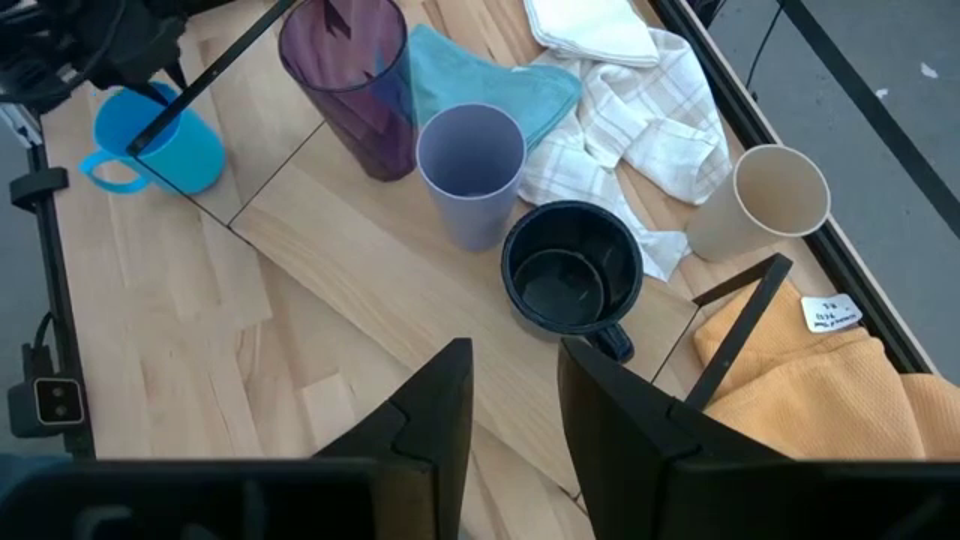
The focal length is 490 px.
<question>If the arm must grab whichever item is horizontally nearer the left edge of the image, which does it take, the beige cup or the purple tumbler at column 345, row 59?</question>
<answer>the purple tumbler</answer>
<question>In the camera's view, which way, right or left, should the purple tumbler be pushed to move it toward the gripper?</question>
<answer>right</answer>
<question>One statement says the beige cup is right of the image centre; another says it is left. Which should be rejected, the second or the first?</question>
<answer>the second</answer>
